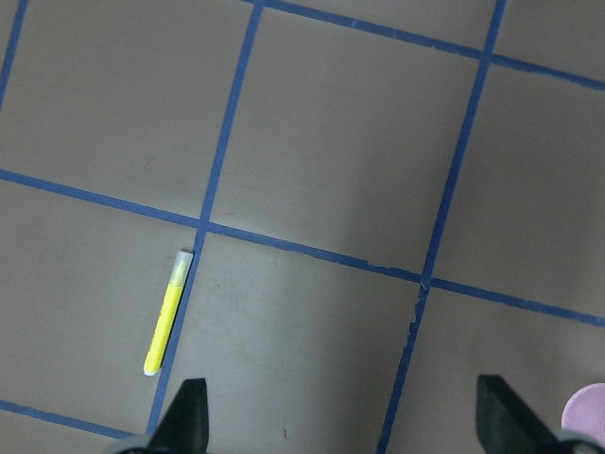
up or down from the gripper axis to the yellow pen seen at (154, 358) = down
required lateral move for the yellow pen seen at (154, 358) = left
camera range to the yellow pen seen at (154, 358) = 17.5 in
